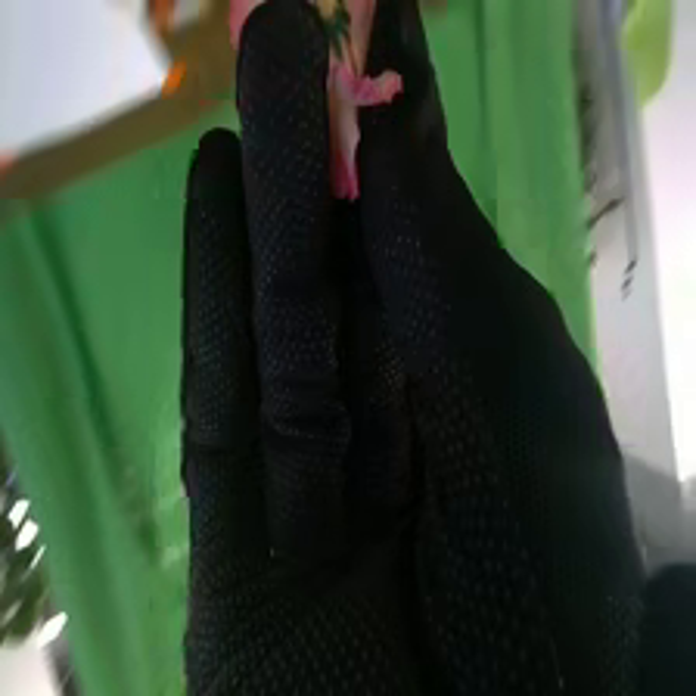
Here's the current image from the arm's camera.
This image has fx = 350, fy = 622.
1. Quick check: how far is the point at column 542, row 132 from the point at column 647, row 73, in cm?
Around 143.3 cm
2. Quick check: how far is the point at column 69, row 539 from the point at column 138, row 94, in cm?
Around 121.0 cm
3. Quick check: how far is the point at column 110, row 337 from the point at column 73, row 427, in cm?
Around 20.1 cm
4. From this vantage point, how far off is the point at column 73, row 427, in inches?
Around 43.5 in
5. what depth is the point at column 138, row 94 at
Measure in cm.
Around 28.5 cm
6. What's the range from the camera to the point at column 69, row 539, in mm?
Around 1124 mm
